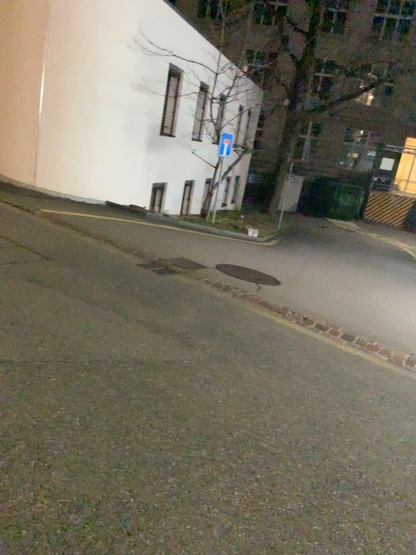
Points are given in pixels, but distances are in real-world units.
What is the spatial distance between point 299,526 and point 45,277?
11.2 ft

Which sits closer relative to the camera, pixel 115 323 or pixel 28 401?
pixel 28 401

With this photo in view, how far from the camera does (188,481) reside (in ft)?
7.64

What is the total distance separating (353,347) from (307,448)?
7.14 ft

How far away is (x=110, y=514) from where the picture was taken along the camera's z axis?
2031 mm

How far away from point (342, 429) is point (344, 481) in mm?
561

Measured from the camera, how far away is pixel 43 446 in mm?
2336

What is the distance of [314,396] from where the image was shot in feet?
11.5

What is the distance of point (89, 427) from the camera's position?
101 inches

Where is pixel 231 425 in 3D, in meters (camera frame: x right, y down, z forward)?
(0.15, 0.96, 2.89)

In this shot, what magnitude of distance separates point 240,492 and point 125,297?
2678 mm

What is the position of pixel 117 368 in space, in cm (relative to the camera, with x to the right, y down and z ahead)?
(-64, 69, 327)

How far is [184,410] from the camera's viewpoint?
2.94 m

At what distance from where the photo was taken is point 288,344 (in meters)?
4.47

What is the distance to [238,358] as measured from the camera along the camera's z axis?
3.89 metres

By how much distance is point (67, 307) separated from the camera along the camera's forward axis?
407 cm

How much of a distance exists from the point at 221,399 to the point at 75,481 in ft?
4.07

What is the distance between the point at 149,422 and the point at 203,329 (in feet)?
5.41

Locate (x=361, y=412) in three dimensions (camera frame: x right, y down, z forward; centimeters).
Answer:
(115, 105, 343)
